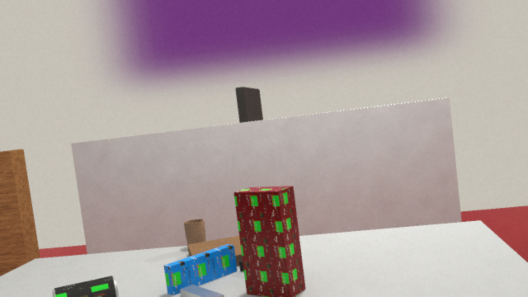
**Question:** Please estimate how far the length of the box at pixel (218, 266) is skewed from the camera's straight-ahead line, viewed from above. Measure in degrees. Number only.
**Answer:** 48

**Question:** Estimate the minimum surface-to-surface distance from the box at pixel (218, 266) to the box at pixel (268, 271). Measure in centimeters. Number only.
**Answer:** 13.2

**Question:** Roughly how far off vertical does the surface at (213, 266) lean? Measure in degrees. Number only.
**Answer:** 0

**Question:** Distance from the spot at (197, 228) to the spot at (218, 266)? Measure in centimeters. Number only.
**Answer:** 29.6

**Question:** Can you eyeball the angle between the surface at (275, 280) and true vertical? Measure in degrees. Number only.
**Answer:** 0

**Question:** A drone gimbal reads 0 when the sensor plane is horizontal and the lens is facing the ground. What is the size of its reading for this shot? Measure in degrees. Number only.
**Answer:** 86

